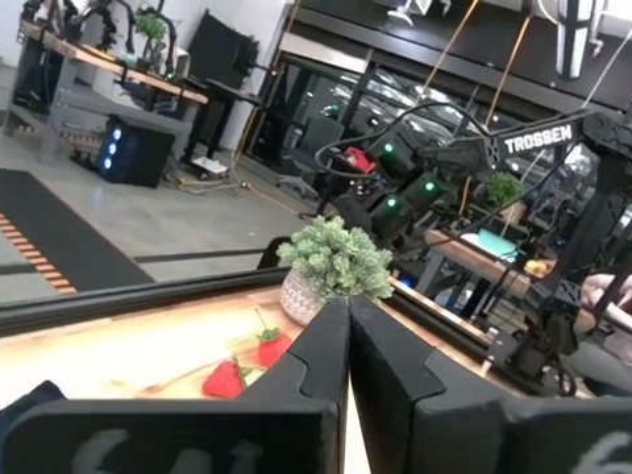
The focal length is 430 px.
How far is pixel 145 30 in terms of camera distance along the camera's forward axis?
312.8 centimetres

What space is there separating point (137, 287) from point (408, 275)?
2509 mm

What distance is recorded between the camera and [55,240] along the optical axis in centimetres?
203.7

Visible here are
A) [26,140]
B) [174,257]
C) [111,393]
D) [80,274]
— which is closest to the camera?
[111,393]

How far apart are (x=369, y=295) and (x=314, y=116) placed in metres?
4.658

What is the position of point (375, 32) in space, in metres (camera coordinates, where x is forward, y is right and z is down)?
(4.718, 0.658, -2.254)

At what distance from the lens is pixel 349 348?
0.081m

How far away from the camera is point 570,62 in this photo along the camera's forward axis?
3848mm

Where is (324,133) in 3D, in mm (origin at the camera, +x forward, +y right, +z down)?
(4930, 96, -1188)

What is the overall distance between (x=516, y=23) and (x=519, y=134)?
454.8 cm

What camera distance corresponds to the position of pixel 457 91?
453.9 centimetres

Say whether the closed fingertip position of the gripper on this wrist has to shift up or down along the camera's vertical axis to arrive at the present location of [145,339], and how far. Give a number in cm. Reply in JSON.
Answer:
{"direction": "down", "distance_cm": 7.6}

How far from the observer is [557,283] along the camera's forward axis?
0.662 m

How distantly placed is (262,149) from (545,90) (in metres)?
3.071

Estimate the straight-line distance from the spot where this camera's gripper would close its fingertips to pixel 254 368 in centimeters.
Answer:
34.0

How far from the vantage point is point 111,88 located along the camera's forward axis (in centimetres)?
338.4

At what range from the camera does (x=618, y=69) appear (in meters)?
3.994

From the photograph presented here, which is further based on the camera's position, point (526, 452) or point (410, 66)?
point (410, 66)

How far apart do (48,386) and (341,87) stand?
4.923 metres

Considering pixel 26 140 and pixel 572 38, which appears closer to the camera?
pixel 26 140

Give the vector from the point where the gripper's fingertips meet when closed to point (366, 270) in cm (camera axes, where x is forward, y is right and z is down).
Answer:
(41.7, 5.5, 2.1)

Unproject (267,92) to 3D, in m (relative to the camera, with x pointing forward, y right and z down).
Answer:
(5.034, -0.569, -1.700)

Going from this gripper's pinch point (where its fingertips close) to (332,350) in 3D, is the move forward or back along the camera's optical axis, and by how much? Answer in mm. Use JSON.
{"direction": "back", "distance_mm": 35}

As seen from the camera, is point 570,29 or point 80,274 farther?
point 570,29

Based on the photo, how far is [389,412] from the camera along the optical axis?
7.1cm

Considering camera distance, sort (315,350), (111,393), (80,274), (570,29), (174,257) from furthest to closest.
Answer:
(570,29), (174,257), (80,274), (111,393), (315,350)

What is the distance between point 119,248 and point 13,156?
49.49 inches
